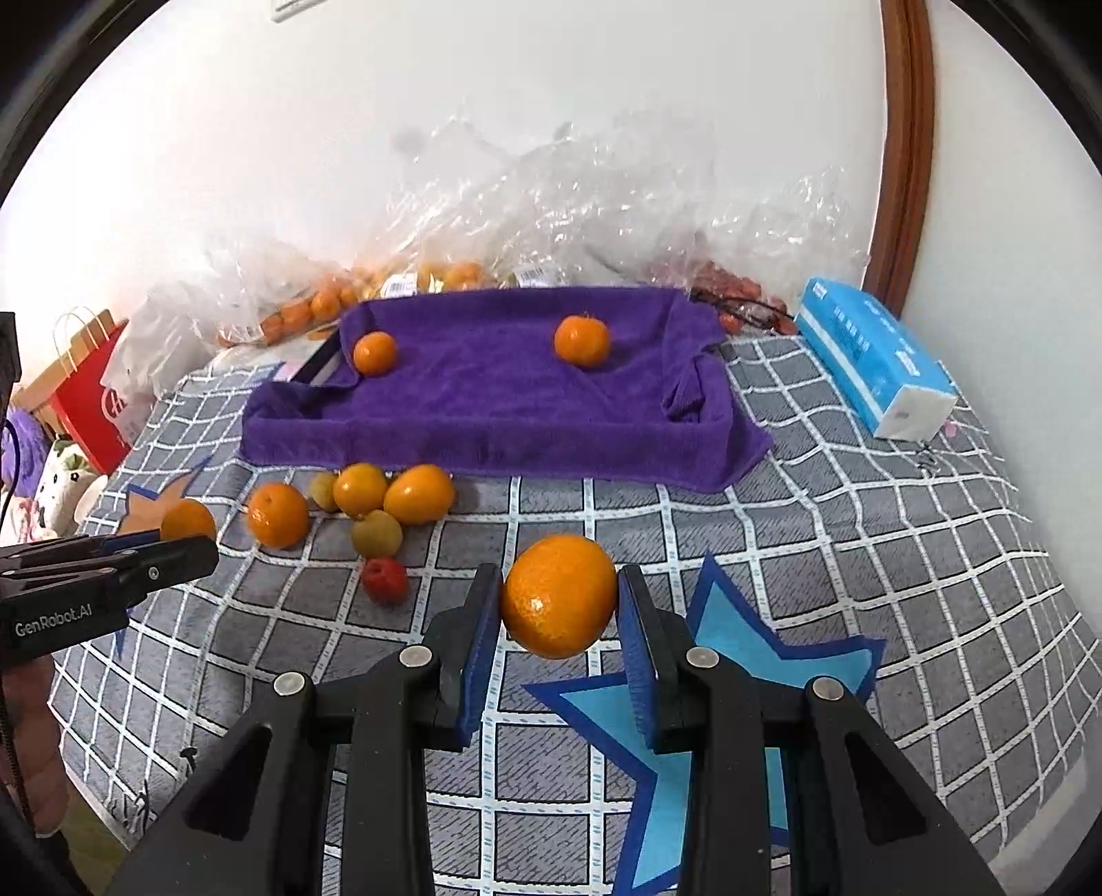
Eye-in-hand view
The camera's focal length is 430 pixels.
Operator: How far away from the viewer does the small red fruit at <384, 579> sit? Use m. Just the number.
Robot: 0.190
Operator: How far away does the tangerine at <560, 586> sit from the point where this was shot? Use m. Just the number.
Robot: 0.102
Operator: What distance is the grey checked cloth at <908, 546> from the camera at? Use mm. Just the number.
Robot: 187
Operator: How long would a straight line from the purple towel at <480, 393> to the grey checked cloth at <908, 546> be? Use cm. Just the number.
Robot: 31.1
